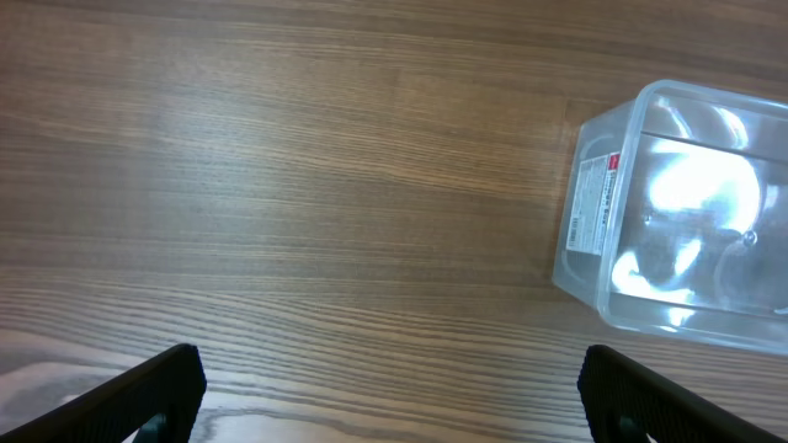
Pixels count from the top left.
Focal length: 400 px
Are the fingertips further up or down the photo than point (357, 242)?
Down

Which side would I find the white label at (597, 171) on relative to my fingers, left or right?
Right

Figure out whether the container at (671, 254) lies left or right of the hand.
Right

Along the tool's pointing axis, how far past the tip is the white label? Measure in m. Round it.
0.25 m

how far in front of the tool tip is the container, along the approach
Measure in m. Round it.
0.27 m

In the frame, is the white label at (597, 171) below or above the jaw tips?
Above

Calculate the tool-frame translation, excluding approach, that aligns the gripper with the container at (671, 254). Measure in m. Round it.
0.28 m right; 0.13 m down

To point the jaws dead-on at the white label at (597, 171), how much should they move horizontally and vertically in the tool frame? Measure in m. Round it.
0.17 m right; 0.04 m down

